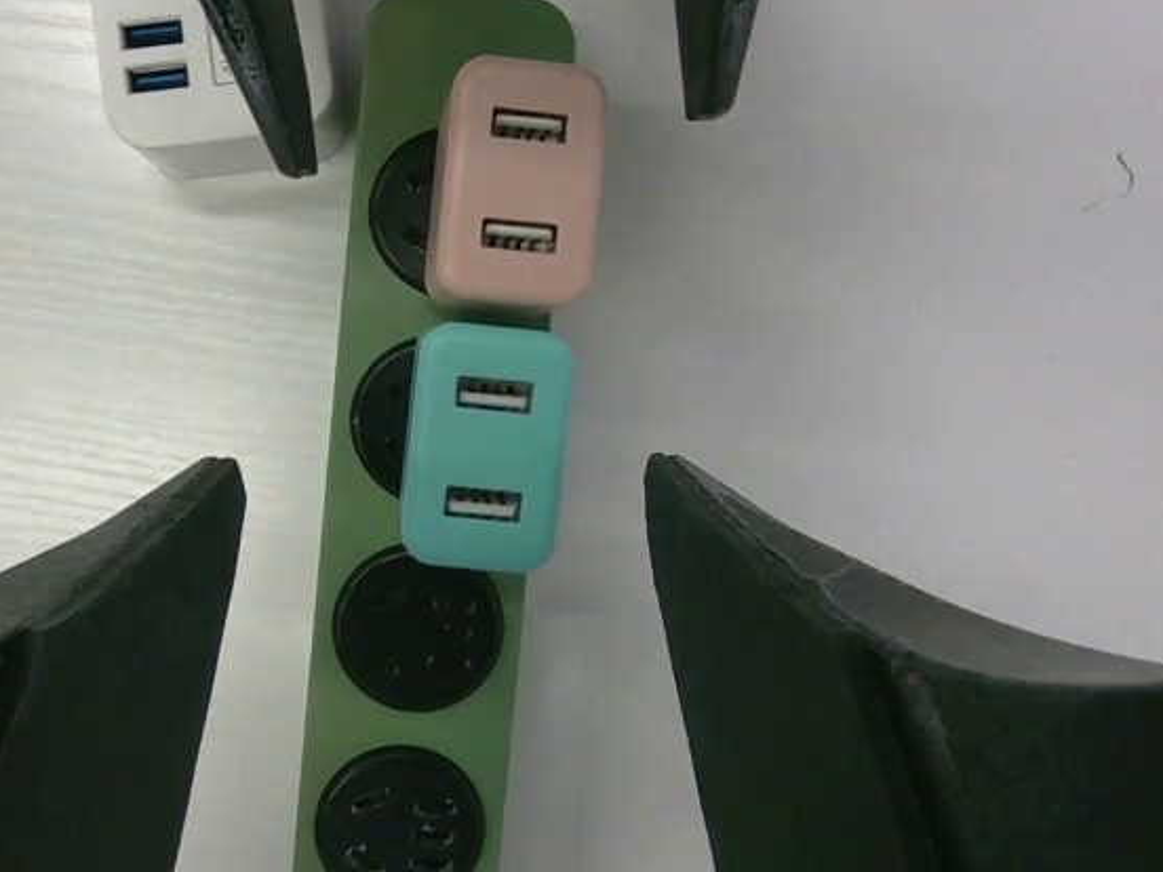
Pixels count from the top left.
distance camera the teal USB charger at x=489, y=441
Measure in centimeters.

15 centimeters, roughly.

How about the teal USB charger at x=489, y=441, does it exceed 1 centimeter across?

Yes

